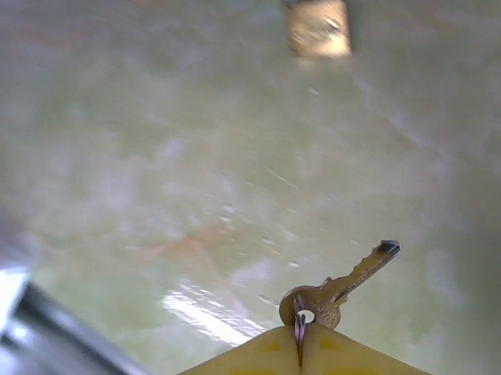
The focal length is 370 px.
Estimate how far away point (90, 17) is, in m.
0.249
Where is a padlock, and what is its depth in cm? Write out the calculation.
Pixel: (316, 13)
Endpoints: (287, 17), (347, 11)
Apparent size = sqrt((347 - 287)^2 + (17 - 11)^2) = 60 px
Real size ≈ 2.9 cm
Depth = focal length * real size / apparent size = 370 * 2.9 / 60 = 17.9 cm
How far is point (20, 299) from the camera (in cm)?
22.8
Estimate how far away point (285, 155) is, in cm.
19.0
